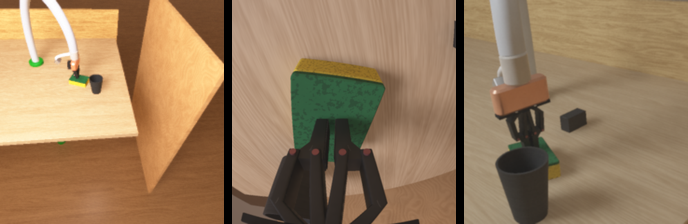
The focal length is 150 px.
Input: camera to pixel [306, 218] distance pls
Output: Close to 14cm.
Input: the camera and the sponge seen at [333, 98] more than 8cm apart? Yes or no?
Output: Yes
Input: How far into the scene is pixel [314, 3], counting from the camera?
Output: Estimated at 9cm.
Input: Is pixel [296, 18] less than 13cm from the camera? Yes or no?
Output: Yes
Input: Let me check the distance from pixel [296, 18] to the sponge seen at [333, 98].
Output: It comes to 7cm.
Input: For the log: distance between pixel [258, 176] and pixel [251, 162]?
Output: 6cm or so.
